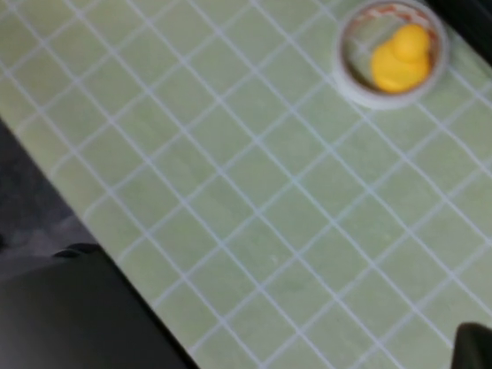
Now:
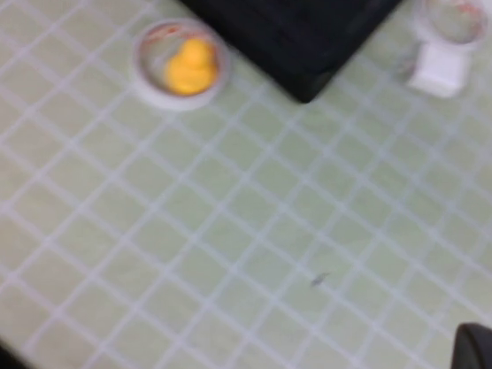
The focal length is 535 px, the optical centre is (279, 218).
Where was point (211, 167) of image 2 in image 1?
[407, 182]
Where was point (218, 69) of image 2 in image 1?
[434, 61]
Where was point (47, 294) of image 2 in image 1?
[213, 302]
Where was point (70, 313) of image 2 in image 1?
[233, 327]
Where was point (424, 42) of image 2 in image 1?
out of view
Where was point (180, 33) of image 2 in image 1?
[394, 13]
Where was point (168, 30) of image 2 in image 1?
[380, 10]
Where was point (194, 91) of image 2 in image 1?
[401, 89]
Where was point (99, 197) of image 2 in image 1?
[277, 204]
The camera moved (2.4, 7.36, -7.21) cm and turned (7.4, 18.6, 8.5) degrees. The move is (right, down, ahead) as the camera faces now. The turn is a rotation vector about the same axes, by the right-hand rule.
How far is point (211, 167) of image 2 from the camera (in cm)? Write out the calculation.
Match in image 1: (407, 182)
Lens distortion: small
Corrected for the turn = (407, 182) rotated by (-7.4, -18.6, -8.5) degrees = (230, 246)
Disparity in y = 246 - 167 = 79 px
Pixels from centre = 246 - 218 = 28 px
Depth = (focal length * move down - pixels from centre * move ahead) / disparity = (535 * 7.36 - 28 * (-7.21)) / 79 = (3937.6 - (-201.88)) / 79 = 4139.48 / 79 = 52.4 cm
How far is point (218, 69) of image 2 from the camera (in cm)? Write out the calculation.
Match in image 1: (434, 61)
Lens distortion: small
Corrected for the turn = (434, 61) rotated by (-7.4, -18.6, -8.5) degrees = (237, 131)
Disparity in y = 131 - 69 = 62 px
Pixels from centre = 131 - 218 = -87 px
Depth = (focal length * move down - pixels from centre * move ahead) / disparity = (535 * 7.36 - (-87) * (-7.21)) / 62 = (3937.6 - 627.27) / 62 = 3310.33 / 62 = 53.4 cm
